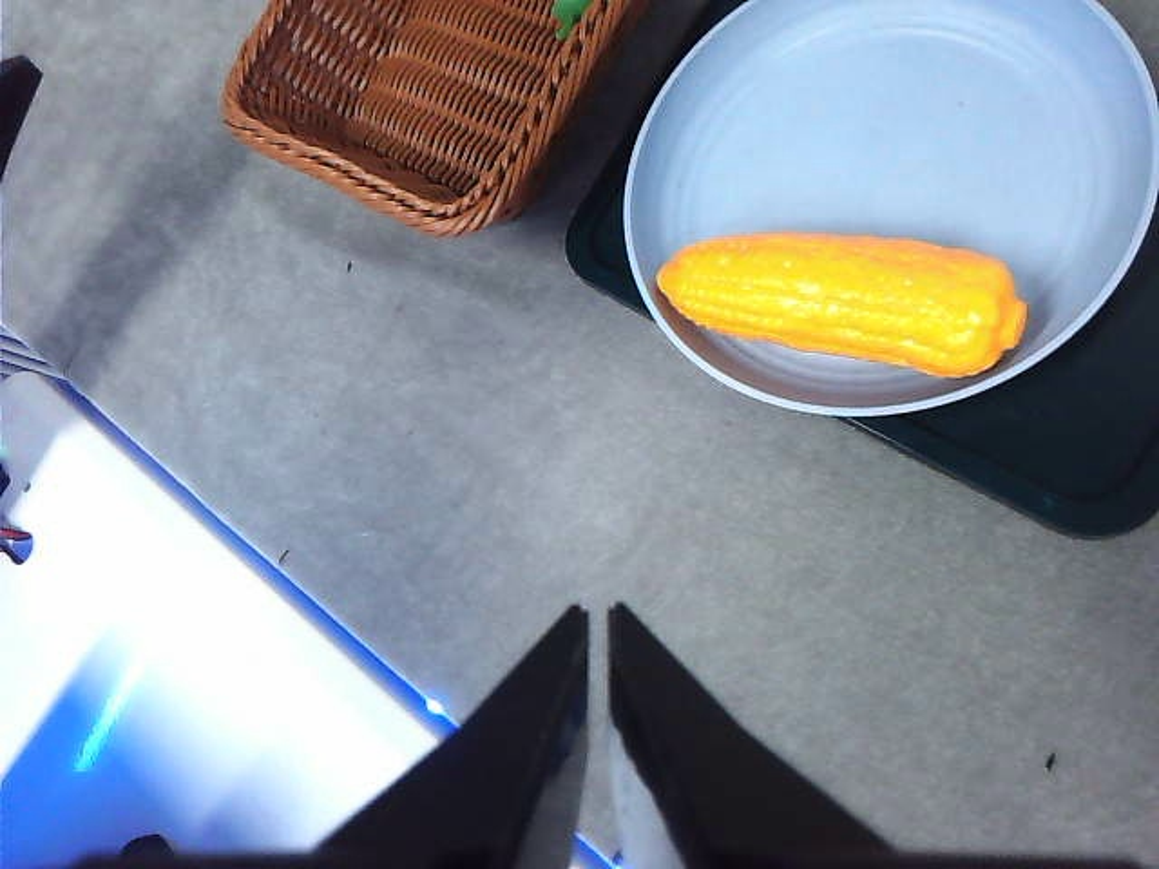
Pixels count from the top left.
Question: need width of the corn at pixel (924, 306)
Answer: 43 mm

